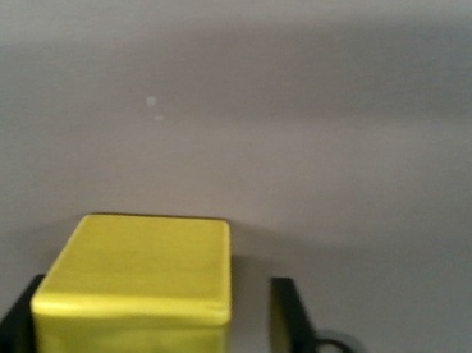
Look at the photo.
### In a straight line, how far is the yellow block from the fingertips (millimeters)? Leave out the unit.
44

